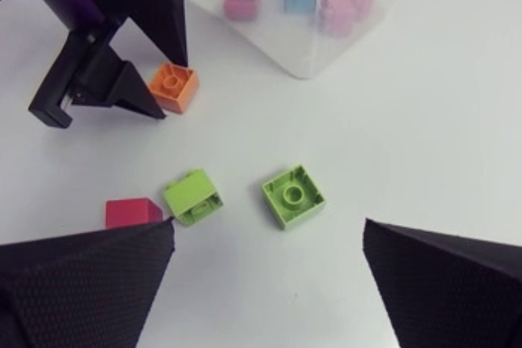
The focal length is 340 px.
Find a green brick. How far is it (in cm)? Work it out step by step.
Position in the image: (294, 196)
Edges: (271, 209), (313, 184)
Apparent size = √((313 − 271)² + (209 − 184)²) = 49 px
Actual size ≈ 3.3 cm
Distance = focal length × actual size / apparent size = 340 × 3.3 / 49 = 22.9 cm
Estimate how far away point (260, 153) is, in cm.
25.5
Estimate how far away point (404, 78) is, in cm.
28.7
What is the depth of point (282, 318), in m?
0.20
